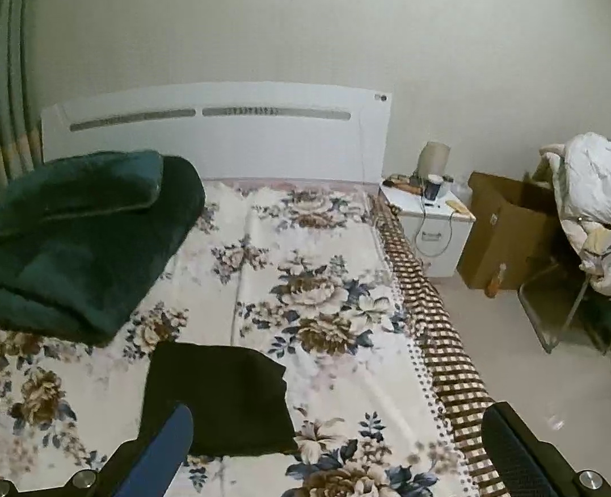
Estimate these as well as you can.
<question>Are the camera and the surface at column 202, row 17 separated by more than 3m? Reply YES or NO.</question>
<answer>NO.</answer>
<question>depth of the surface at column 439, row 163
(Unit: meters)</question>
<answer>Estimated at 1.947m.</answer>
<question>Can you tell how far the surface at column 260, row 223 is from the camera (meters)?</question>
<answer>Estimated at 1.413m.</answer>
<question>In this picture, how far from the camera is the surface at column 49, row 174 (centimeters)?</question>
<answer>The surface at column 49, row 174 sits about 102.5cm away.</answer>
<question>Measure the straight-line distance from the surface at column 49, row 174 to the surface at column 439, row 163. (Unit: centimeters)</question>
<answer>Best guess: 197.8cm.</answer>
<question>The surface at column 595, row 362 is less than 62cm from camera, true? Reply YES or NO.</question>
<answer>NO.</answer>
